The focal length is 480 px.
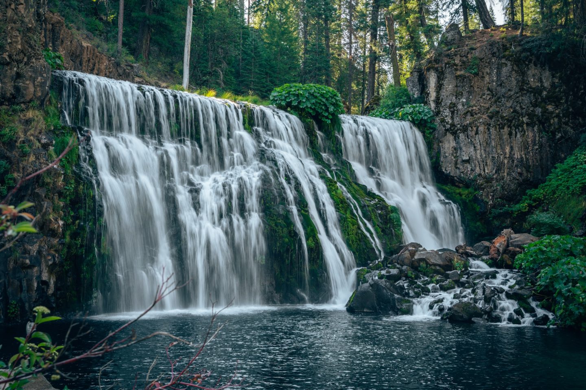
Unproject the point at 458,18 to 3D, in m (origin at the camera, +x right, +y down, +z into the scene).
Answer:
(9.77, -10.39, 28.39)

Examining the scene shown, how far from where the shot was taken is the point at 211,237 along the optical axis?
49.1ft

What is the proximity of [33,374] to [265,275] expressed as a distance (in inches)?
512

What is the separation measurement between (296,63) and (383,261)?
1135 inches

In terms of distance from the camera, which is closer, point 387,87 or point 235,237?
point 235,237

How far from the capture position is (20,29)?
42.0 ft

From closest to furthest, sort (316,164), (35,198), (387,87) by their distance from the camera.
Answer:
(35,198) < (316,164) < (387,87)

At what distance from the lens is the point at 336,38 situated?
156ft

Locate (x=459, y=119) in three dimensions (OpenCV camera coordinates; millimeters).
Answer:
(8170, -3721, 23625)

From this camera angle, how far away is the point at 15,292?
10.4 meters

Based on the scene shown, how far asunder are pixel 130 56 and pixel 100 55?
14.7 ft

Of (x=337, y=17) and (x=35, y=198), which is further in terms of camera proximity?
(x=337, y=17)

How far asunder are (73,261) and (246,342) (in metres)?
5.62

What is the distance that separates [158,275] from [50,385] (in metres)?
8.31

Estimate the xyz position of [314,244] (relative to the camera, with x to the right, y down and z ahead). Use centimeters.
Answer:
(70, 162, 1577)

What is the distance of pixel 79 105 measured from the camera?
15211 mm

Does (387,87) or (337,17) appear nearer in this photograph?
(387,87)

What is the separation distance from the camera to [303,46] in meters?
42.3

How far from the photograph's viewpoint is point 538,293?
12516 millimetres

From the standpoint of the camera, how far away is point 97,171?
1373 cm

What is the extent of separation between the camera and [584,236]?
18281 mm

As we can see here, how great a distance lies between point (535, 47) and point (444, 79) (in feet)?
14.1

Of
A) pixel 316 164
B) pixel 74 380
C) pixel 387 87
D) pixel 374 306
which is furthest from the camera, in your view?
pixel 387 87
